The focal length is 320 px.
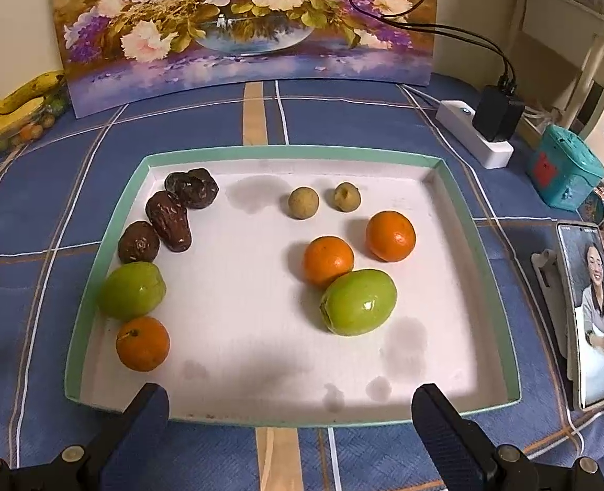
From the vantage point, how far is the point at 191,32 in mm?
374

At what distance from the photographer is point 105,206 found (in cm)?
27.8

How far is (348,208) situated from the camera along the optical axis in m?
0.27

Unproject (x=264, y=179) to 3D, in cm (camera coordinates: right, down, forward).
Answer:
(-3.5, -6.2, 29.5)

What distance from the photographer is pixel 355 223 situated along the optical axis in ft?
0.87

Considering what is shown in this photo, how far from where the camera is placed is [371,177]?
0.30 meters

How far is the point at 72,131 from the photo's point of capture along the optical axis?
0.38 m

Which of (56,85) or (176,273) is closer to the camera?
(176,273)

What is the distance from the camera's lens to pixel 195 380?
0.18 metres

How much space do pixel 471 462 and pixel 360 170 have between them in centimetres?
27.3

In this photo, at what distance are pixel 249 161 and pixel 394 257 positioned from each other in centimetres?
15.9

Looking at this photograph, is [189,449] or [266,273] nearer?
[189,449]

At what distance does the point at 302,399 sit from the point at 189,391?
72mm

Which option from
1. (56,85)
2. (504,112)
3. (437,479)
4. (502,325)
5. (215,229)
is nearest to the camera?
(437,479)

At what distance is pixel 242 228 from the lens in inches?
10.13

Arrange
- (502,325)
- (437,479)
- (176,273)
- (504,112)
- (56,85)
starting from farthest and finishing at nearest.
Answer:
1. (56,85)
2. (504,112)
3. (176,273)
4. (502,325)
5. (437,479)

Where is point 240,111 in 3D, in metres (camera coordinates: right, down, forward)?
(-0.074, -0.169, 0.372)

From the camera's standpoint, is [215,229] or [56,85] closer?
[215,229]

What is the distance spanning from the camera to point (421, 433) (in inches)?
3.51

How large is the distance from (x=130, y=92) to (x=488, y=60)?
25.82 inches

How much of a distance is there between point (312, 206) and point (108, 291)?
165mm

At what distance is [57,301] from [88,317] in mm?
66

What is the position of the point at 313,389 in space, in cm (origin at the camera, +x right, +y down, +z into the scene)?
(0.8, 8.7, 18.2)
